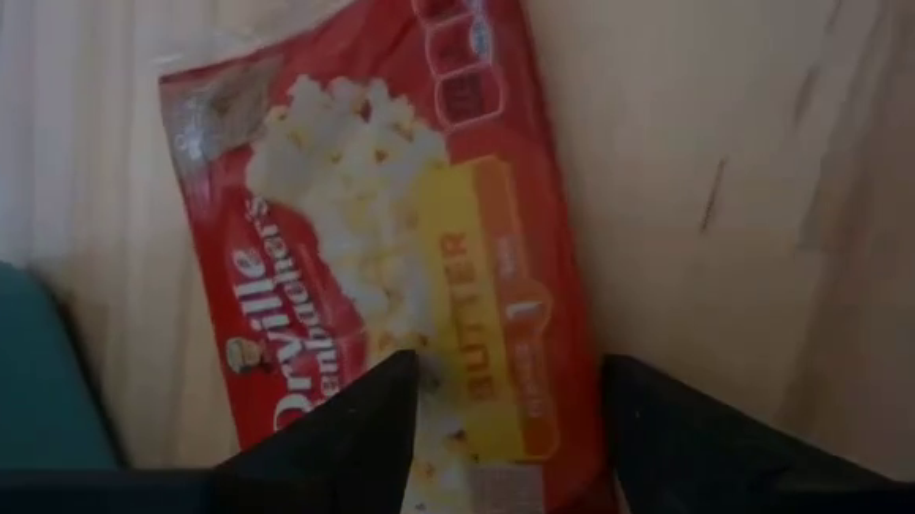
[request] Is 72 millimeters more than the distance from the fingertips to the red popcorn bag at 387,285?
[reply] yes
